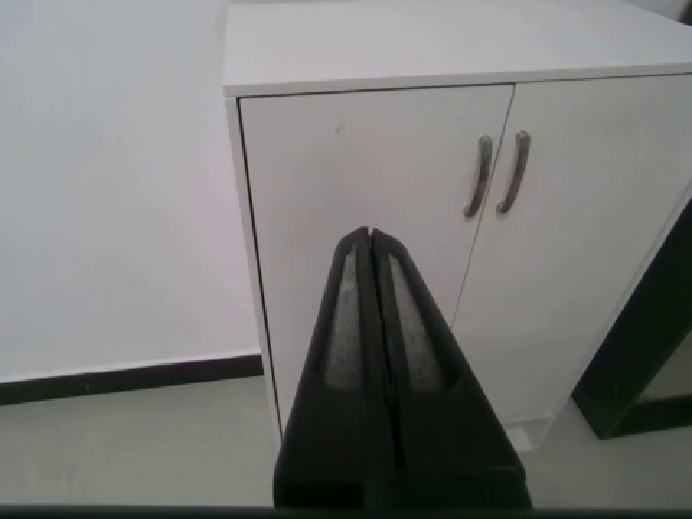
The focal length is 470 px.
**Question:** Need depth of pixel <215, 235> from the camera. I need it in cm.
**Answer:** It's about 82 cm away.

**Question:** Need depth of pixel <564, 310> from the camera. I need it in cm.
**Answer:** It's about 67 cm away.

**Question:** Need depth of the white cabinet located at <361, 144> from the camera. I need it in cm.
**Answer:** It's about 44 cm away.

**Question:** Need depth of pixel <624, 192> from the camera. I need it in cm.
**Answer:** It's about 55 cm away.

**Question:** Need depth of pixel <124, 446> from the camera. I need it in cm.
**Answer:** It's about 95 cm away.

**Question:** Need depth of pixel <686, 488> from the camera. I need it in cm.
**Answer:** It's about 96 cm away.

